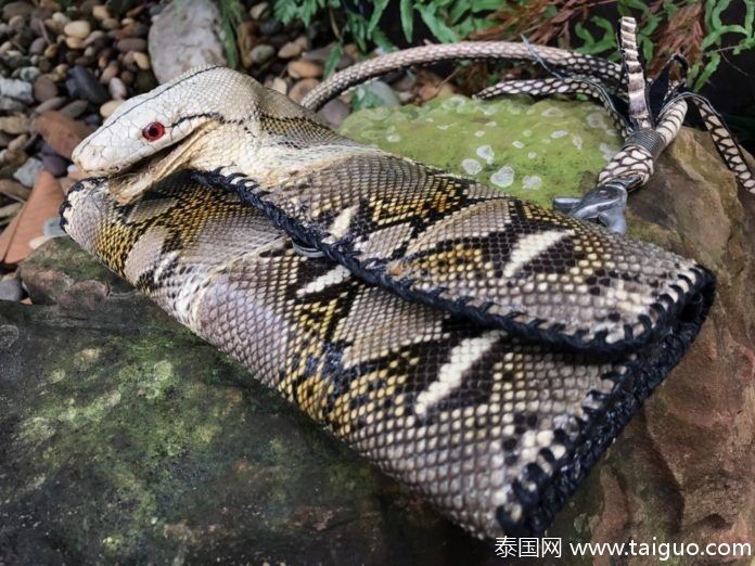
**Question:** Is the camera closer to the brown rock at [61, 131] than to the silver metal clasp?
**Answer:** No.

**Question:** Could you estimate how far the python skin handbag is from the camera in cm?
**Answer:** 38.0

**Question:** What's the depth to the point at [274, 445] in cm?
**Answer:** 41.0

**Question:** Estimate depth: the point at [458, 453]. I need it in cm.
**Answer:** 35.5

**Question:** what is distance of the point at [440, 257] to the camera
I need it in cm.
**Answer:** 38.4

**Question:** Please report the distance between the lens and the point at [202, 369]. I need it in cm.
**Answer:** 44.1

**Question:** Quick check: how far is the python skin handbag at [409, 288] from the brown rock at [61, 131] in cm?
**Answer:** 45.0

